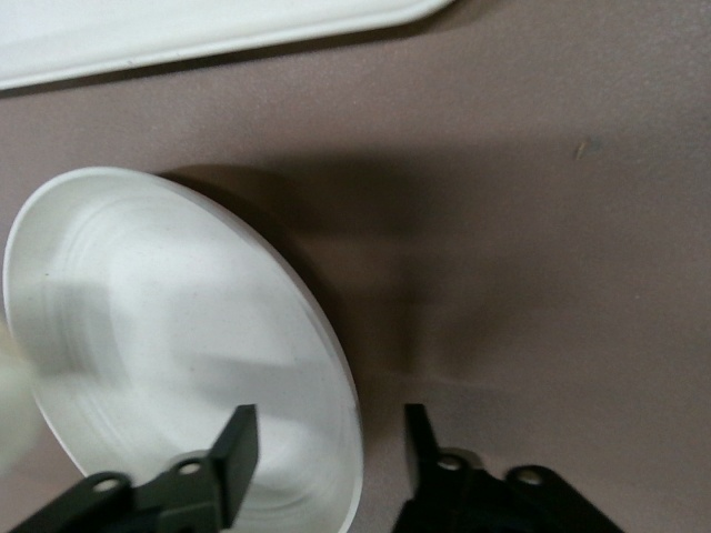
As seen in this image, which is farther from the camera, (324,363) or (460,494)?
(324,363)

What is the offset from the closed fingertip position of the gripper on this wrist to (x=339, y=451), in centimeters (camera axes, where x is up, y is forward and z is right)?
(-1.7, 1.6, 0.3)

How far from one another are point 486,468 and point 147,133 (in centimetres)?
19.1

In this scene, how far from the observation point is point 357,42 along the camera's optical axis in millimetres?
132

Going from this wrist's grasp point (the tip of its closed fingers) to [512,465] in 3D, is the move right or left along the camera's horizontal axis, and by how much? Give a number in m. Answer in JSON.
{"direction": "right", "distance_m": 0.068}

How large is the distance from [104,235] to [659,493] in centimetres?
23.8

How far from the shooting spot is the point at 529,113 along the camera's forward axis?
11.9cm

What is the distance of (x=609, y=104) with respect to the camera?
111mm

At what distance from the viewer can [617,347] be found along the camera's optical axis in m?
0.13

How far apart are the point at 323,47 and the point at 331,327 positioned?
0.312 ft

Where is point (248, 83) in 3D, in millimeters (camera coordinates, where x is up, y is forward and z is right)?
(65, 151, -39)

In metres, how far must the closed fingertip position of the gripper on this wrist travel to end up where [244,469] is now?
0.04

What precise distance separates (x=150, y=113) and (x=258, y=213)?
6.1 cm

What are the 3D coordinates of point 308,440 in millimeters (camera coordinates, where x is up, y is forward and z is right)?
(-77, 191, -22)

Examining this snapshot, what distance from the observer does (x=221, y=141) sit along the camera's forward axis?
0.536ft

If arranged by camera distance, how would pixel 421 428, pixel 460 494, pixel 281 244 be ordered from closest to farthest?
pixel 460 494, pixel 421 428, pixel 281 244

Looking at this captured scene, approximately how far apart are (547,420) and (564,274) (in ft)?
0.17

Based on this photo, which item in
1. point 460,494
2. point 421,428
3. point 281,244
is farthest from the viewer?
point 281,244

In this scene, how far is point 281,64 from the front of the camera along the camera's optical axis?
5.68 inches

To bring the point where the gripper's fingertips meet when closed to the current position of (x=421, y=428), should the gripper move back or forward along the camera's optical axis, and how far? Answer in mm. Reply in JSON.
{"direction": "back", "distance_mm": 28}

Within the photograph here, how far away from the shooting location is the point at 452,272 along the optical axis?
0.14m

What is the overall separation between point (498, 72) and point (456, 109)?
0.048ft

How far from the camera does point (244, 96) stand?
15.3 cm

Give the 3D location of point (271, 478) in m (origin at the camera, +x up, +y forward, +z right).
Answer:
(-0.103, 0.209, -0.042)

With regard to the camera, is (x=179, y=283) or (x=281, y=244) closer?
(x=281, y=244)

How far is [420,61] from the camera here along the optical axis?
0.13 m
